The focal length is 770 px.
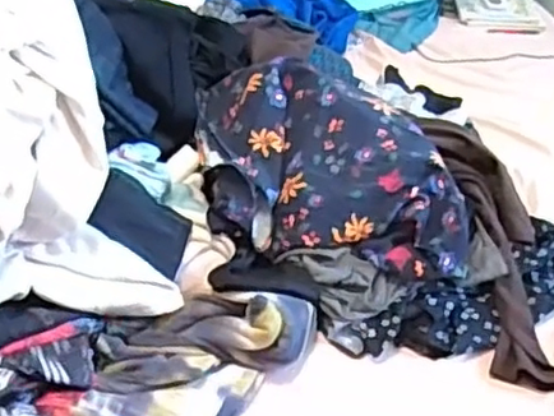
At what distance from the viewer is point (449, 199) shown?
3.379 ft

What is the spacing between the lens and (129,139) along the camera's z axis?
1.122 m

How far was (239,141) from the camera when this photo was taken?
3.819 ft

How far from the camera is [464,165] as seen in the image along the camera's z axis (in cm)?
115.6

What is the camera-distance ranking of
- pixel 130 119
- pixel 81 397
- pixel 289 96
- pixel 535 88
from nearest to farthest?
pixel 81 397
pixel 130 119
pixel 289 96
pixel 535 88

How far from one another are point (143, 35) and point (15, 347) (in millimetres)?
489

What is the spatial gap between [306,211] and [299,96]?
0.735 feet

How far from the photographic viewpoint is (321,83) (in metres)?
1.192

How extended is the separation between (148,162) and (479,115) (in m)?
0.741

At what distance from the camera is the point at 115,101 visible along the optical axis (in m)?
1.064

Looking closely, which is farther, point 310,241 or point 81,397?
point 310,241

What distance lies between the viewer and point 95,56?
104.4 cm

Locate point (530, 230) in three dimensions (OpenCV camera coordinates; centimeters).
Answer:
(37.9, 3.3, 113.3)

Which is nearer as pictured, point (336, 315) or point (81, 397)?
point (81, 397)

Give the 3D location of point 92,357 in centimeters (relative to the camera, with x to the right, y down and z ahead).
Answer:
(-20.4, 16.6, 88.6)

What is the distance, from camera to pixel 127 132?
3.649 feet

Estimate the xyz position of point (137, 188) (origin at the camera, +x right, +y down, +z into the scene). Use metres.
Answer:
(-0.186, -0.027, 1.051)

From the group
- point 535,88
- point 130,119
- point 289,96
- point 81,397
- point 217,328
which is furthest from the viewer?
point 535,88

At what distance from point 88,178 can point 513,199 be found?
61.8 centimetres

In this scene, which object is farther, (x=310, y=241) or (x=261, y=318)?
(x=310, y=241)

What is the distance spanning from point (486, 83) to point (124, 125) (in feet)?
2.885

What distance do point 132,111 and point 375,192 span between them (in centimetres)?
35.7

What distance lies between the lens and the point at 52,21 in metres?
0.910
